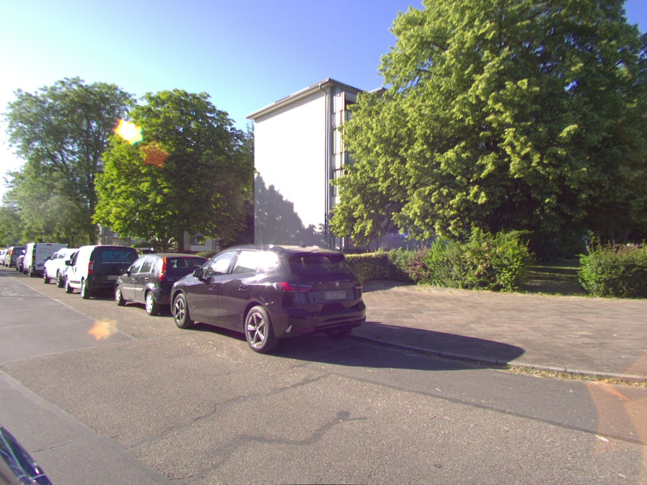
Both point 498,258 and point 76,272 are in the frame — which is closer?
point 498,258

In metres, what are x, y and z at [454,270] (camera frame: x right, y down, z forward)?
(4.49, 0.92, 13.82)

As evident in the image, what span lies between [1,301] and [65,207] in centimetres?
3819

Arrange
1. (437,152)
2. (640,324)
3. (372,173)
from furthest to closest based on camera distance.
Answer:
(372,173) > (437,152) > (640,324)

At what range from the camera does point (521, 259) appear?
1231 cm

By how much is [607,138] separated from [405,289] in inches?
378

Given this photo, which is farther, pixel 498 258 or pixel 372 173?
pixel 372 173

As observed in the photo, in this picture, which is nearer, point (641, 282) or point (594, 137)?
point (641, 282)

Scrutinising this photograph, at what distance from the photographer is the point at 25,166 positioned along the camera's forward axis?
4389cm

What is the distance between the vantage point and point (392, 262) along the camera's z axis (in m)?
15.7

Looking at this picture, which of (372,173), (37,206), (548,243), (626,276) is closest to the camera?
(626,276)

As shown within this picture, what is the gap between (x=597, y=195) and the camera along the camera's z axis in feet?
46.1

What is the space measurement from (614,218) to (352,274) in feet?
55.0

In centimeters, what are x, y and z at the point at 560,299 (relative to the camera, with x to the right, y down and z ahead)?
(657, 152, 1116)

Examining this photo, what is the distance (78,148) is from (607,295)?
174 ft

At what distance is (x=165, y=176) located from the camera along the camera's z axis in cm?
2159

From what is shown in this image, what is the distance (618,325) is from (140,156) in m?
21.0

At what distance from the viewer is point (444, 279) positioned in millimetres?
14098

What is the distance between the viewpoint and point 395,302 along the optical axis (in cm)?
1070

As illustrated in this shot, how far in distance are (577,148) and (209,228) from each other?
18.3m

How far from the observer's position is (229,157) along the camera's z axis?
23682 mm

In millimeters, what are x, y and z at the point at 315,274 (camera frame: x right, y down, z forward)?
(-116, 444, 5839)

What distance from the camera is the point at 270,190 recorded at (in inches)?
1237
